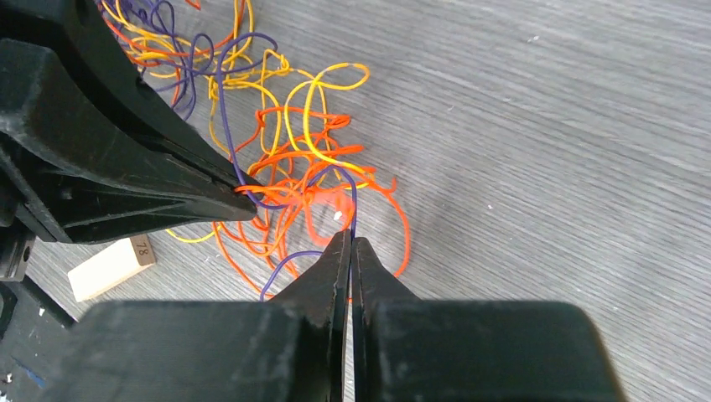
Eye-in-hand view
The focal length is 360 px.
Query: I'm curious how wide the small wooden block is. Give it in m.
Result: 0.026
